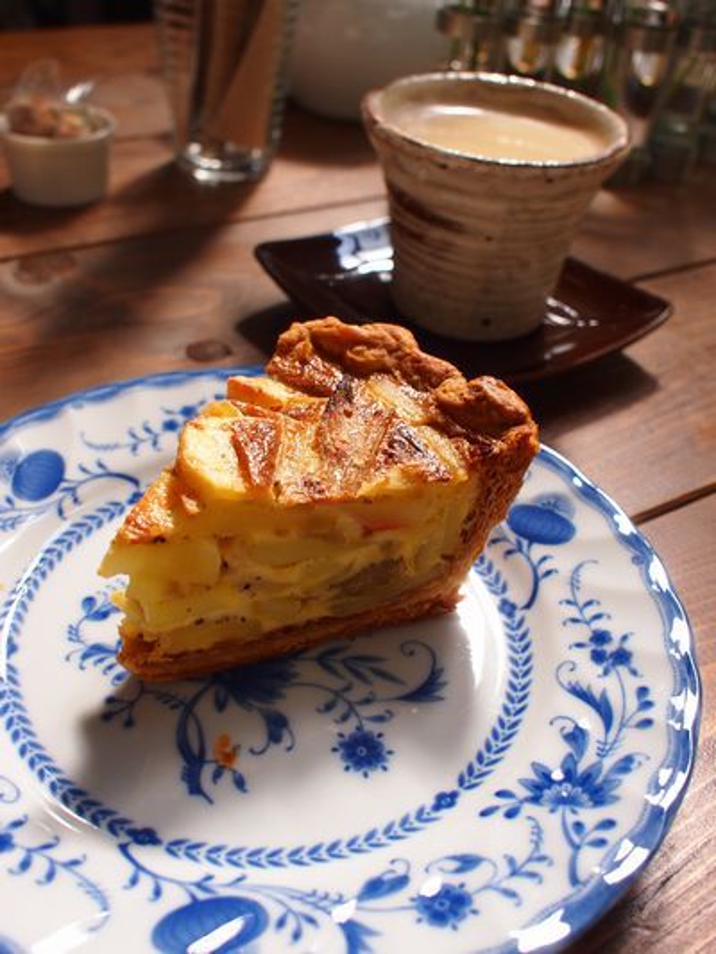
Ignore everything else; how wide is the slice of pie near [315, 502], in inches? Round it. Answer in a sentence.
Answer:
I'd put it at 3 inches.
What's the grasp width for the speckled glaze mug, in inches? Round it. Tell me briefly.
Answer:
The speckled glaze mug: about 4 inches.
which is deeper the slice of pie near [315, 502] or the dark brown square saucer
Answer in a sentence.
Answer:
It's the dark brown square saucer.
